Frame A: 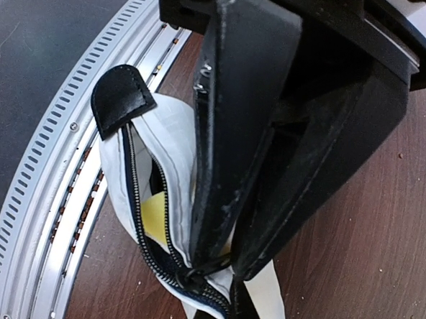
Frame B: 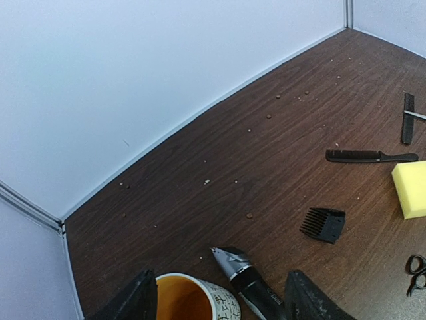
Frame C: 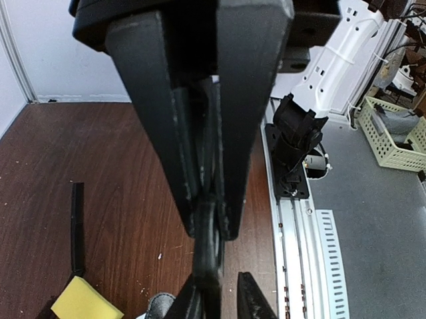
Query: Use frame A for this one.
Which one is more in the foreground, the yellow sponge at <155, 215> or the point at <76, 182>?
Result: The yellow sponge at <155, 215> is in front.
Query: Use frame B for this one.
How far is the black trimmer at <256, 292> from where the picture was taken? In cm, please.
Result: I'd estimate 25 cm.
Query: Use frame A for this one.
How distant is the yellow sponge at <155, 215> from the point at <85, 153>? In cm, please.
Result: roughly 23 cm
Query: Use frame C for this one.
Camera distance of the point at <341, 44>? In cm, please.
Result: 25 cm, roughly.
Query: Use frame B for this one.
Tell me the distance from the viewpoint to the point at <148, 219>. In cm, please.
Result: Estimated at 41 cm.
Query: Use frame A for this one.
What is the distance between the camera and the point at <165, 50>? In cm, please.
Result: Looks like 32 cm.
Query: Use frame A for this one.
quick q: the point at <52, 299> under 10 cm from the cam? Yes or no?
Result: No.
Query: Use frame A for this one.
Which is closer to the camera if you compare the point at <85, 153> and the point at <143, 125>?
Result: Pretty sure it's the point at <143, 125>.
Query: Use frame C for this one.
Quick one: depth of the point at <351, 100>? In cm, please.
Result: It's roughly 56 cm from the lens.
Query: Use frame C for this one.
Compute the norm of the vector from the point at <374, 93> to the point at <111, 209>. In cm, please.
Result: Around 91 cm, point to point.
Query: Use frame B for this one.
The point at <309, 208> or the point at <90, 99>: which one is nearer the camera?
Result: The closer one is the point at <309, 208>.
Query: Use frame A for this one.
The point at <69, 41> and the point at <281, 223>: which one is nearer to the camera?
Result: Going with the point at <281, 223>.
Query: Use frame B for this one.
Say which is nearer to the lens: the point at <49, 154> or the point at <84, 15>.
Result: The point at <84, 15> is closer to the camera.
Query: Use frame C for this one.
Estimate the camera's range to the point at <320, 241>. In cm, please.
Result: About 36 cm from the camera.
